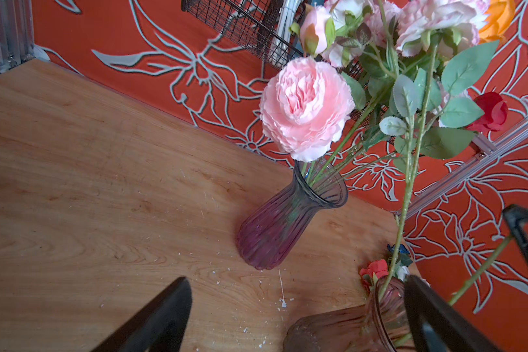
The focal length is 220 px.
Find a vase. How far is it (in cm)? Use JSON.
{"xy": [270, 231], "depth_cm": 36.9}
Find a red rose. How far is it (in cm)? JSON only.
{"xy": [490, 102], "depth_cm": 30.5}
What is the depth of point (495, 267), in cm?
64.1
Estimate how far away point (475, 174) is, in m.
0.766
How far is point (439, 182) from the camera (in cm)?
83.4
